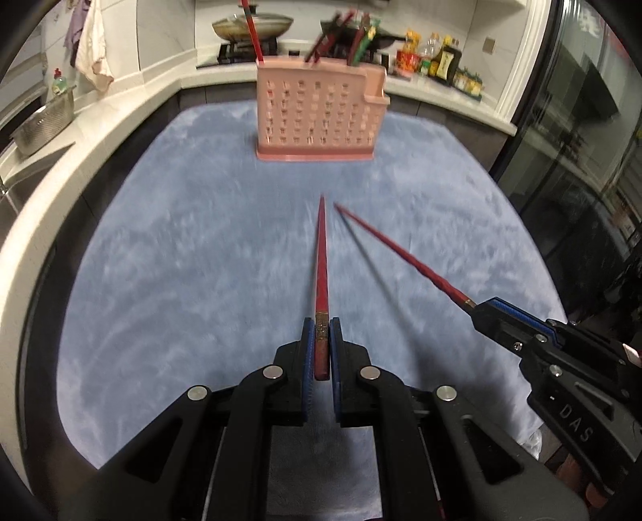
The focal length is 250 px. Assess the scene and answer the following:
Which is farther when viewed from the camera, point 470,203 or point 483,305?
point 470,203

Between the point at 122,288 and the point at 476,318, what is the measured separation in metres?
0.308

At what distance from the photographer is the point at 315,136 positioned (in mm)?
315

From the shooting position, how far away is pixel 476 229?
1.024ft

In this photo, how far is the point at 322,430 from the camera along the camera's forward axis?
15.7cm

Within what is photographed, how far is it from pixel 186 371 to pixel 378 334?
169 mm

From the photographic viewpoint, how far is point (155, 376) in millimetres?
157

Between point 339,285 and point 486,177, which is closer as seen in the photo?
point 339,285

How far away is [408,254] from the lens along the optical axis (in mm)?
243

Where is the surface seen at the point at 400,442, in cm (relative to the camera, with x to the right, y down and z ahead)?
(2.0, 4.7, 4.8)

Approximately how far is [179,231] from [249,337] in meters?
0.147

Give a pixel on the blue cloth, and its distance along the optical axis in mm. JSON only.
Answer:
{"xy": [200, 261], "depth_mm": 227}

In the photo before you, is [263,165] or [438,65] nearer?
[263,165]

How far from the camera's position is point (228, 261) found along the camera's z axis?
0.231 metres

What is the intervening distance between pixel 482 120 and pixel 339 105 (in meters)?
0.835

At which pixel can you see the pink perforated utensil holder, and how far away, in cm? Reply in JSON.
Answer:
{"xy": [318, 112], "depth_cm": 28.4}

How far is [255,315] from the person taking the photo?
20.5 centimetres

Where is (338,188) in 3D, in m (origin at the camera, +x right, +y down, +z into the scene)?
(0.021, -0.094, 0.313)

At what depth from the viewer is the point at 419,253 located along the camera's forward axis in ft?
0.882
